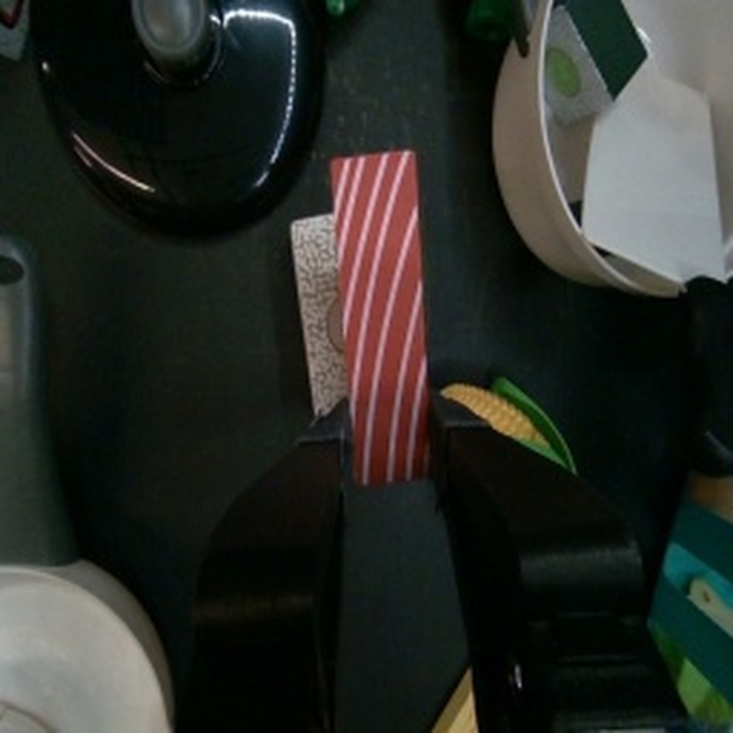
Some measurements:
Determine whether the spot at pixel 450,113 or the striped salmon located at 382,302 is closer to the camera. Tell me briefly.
The striped salmon located at 382,302, I think.
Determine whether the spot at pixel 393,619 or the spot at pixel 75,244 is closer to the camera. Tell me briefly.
The spot at pixel 75,244, I think.
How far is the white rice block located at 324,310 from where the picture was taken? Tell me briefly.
It's about 179 mm away.
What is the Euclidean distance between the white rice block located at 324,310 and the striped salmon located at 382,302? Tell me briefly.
About 53 mm, straight-line.
